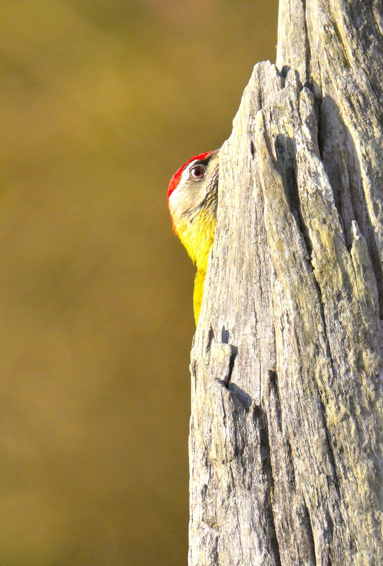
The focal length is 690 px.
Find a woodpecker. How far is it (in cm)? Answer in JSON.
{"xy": [195, 212], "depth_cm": 35.1}
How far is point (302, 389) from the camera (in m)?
0.282
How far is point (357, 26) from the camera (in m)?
0.308
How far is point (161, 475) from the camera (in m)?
0.425
